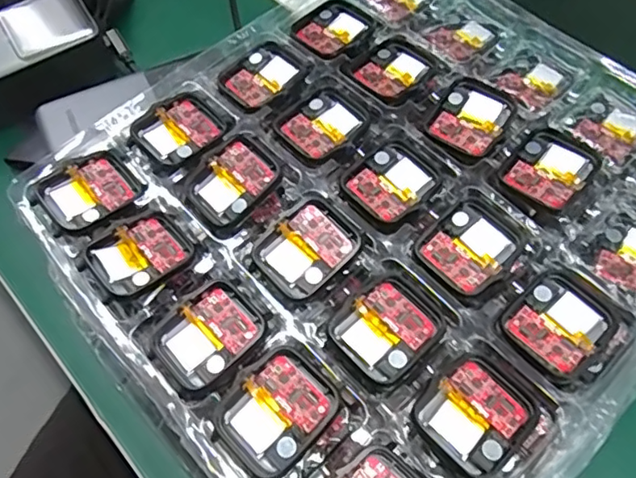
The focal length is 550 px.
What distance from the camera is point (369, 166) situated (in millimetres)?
274

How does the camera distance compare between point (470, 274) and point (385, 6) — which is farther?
point (385, 6)

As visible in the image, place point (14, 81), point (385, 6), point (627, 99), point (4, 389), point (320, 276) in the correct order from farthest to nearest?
point (4, 389)
point (14, 81)
point (385, 6)
point (627, 99)
point (320, 276)

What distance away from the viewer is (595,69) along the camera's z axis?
30.8 centimetres

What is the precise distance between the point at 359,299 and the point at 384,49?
0.157 metres

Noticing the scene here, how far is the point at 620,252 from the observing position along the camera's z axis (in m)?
0.266

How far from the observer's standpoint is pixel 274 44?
0.319m

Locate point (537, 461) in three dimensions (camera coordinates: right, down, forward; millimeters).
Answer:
(85, 86, 215)

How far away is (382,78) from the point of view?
306 millimetres

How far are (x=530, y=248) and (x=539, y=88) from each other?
12.0 cm

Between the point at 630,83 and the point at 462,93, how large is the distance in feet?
0.299

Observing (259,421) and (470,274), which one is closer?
(259,421)

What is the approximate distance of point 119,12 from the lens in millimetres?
467

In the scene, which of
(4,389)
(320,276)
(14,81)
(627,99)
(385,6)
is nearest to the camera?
(320,276)

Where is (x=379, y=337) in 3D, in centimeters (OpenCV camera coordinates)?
(2.6, 4.1, 23.2)

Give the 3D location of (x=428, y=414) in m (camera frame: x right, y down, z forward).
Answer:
(0.043, 0.068, 0.216)

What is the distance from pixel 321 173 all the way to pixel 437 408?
122 mm

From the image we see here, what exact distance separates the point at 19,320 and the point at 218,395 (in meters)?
1.055

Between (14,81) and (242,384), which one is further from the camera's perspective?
(14,81)

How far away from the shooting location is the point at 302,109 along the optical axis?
29.3 cm

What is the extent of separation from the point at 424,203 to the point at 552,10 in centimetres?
114.7

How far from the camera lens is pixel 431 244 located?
0.254m

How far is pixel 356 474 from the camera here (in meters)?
0.202
